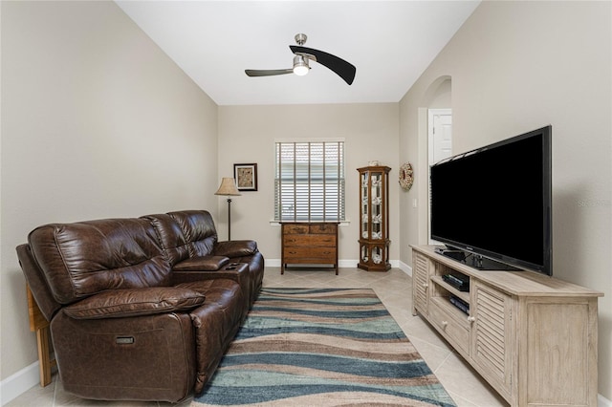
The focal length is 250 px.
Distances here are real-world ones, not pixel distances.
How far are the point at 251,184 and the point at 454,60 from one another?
3.39m

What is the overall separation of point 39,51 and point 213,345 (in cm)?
218

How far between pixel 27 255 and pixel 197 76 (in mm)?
2991

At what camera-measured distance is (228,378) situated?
1.63 m

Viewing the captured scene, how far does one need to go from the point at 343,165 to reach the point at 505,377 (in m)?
3.58

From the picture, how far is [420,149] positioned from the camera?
3676mm

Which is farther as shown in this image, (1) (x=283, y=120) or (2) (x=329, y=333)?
(1) (x=283, y=120)

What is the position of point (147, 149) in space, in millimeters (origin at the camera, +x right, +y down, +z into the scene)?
(-1706, -582, 2727)

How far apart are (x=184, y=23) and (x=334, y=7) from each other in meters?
1.45

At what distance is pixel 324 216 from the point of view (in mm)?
4551

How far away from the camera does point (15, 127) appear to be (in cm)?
151

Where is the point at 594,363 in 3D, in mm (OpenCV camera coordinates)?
(1379, 766, 1210)

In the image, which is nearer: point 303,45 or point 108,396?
point 108,396

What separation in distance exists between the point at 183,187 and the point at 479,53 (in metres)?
3.62

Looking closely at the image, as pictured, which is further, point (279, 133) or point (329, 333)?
point (279, 133)

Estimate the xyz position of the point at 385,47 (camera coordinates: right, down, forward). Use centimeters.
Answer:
(90, -177, 286)

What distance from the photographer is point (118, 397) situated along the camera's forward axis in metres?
1.35

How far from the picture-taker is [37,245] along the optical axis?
4.45ft

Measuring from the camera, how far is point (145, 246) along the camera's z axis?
6.76 feet

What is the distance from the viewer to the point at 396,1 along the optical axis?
2193 mm

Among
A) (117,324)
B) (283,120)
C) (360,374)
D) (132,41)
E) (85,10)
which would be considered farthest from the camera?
(283,120)

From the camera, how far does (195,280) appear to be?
88.6 inches

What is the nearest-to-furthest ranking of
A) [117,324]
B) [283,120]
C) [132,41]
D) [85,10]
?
[117,324] < [85,10] < [132,41] < [283,120]
